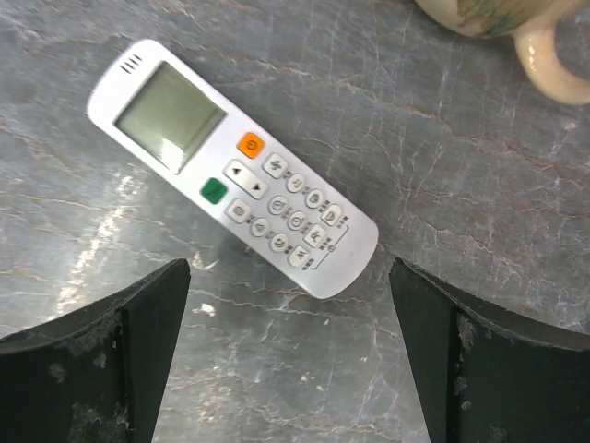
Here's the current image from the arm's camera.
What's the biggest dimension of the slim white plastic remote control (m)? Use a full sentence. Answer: At full length, the slim white plastic remote control measures close to 0.145 meters.
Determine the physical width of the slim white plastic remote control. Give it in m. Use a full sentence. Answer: For the slim white plastic remote control, the width is 0.045 meters.
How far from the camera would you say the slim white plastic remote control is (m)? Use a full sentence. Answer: The estimated depth of the slim white plastic remote control from the camera is 0.160 meters.
